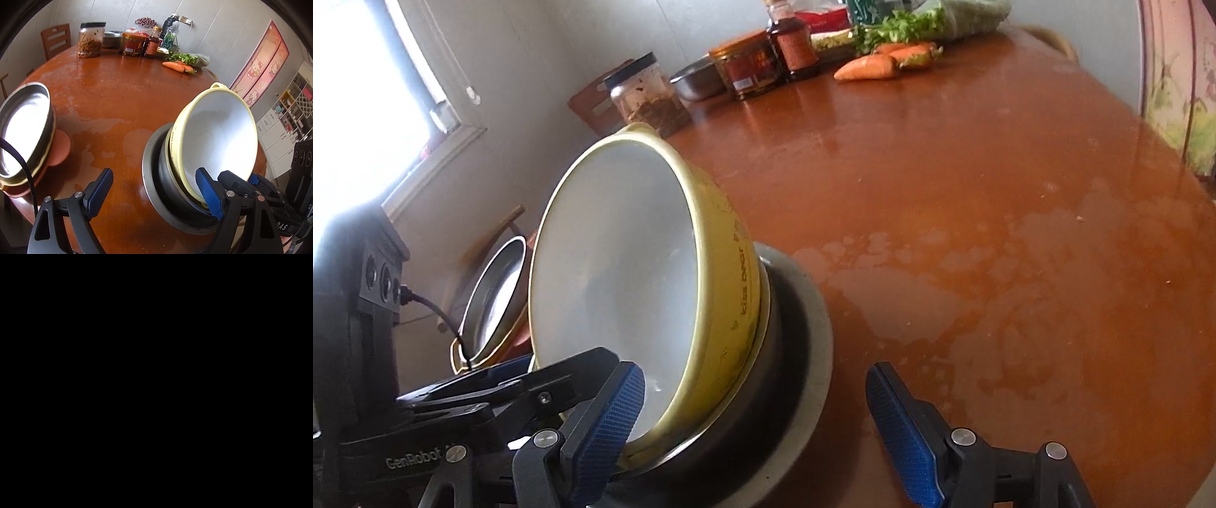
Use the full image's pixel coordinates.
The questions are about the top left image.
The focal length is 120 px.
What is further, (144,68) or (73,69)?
(144,68)

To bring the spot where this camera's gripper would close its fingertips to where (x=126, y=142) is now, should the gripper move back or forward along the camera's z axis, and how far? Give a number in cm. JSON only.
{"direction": "forward", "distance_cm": 3.7}

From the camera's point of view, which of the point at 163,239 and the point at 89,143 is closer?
the point at 163,239

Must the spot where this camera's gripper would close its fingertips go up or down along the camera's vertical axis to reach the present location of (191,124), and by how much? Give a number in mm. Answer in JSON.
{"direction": "up", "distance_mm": 48}

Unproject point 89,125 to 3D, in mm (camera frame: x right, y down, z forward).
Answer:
(-99, -17, 163)

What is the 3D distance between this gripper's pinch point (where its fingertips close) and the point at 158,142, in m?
0.029

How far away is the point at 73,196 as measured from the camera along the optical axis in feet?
0.201

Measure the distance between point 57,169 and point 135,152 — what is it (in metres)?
0.111

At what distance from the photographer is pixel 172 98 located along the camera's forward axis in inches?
11.11

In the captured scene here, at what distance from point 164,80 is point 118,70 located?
13.6 centimetres

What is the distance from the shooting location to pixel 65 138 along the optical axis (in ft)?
0.360

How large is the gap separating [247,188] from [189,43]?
4.523ft

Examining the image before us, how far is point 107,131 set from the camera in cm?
16.8

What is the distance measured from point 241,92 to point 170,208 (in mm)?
2160

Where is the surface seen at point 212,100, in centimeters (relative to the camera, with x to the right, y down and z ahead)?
(5.8, -3.7, 10.8)

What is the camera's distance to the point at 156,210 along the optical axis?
8.7cm

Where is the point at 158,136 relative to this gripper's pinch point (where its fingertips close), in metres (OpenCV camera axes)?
(0.003, -0.035, 0.004)

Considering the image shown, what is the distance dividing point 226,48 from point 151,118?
4.973ft

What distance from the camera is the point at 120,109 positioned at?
203mm

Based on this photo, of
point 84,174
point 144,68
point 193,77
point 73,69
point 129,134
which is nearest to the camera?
point 84,174

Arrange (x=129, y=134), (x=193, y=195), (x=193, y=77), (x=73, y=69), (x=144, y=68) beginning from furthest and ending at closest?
(x=193, y=77) → (x=144, y=68) → (x=73, y=69) → (x=129, y=134) → (x=193, y=195)

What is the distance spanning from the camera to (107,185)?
9.5 centimetres

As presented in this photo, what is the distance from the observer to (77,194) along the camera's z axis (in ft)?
0.211

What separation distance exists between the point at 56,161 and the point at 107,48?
54.1 centimetres

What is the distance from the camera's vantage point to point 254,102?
1.676 meters

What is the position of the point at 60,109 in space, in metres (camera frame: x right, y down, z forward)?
(-0.166, -0.048, 0.159)

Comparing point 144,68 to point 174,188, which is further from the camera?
point 144,68
